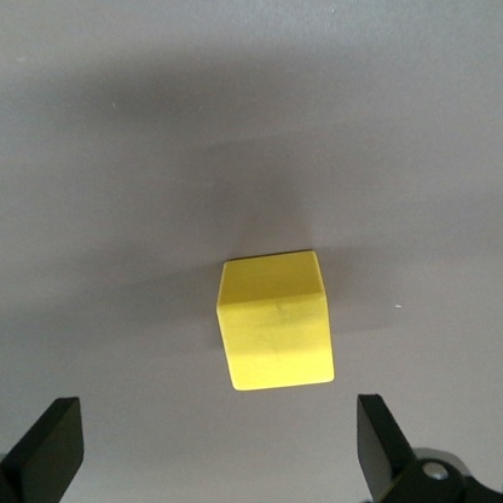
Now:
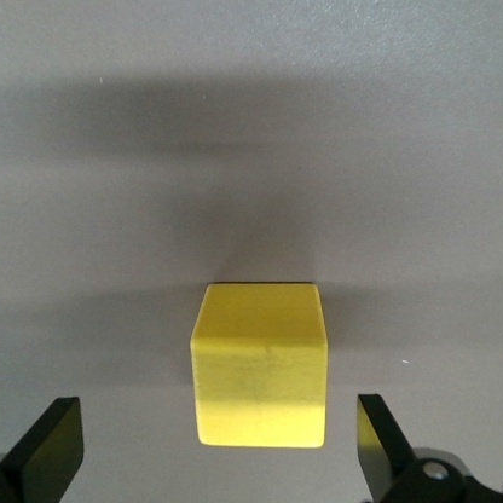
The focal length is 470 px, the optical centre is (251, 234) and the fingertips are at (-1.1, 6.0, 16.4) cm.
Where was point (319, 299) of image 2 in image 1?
[318, 262]
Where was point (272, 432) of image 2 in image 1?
[291, 373]
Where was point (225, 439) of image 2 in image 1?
[254, 384]
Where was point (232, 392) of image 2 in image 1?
[255, 345]
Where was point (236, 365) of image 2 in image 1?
[255, 323]
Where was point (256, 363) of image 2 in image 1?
[271, 319]
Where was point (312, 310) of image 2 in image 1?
[313, 272]
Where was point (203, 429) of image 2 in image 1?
[235, 378]
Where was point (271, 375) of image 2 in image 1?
[284, 328]
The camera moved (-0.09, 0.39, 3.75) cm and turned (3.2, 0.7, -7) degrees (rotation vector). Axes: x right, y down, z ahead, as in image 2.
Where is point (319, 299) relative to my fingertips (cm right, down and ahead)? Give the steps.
Same point in image 1: (318, 262)
Lens distortion: small, but the shift is too small to rely on once the turn is undone
Estimated depth ~ 19.2 cm
Right of the camera = (x - centre x) * depth / focal length = (319 - 251) * 19.2 / 470 = 2.8 cm
Down from the camera = (y - centre y) * depth / focal length = (299 - 234) * 19.2 / 470 = 2.7 cm
Offset = (right, down, depth) - fingertips = (2.8, 2.7, 19.2) - (-1.1, 6.0, 16.4) = (3.9, -3.3, 2.8) cm
If I closed now, would that point be between the fingertips? no
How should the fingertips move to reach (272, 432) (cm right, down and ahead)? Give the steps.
Same point in image 1: (291, 373)
Lens distortion: small
Without the rotation = (291, 373) rotated by (-3.2, -0.7, 7) degrees = (267, 405)
Parallax in y = 405 - 432 = -27 px
Pixels from centre = 405 - 234 = 171 px
Depth = (focal length * move down - pixels from centre * move ahead) / parallax = (470 * 0.39 - 171 * 3.75) / (-27) = (183.3 - 641.25) / (-27) = -457.95 / (-27) = 17.0 cm
Right of the camera = (x - centre x) * depth / focal length = (272 - 251) * 17.0 / 470 = 0.8 cm
Down from the camera = (y - centre y) * depth / focal length = (432 - 234) * 17.0 / 470 = 7.2 cm
Offset = (right, down, depth) - fingertips = (0.8, 7.2, 17.0) - (-1.1, 6.0, 16.4) = (1.9, 1.2, 0.6) cm
If I closed now, would that point be between the fingertips? maybe
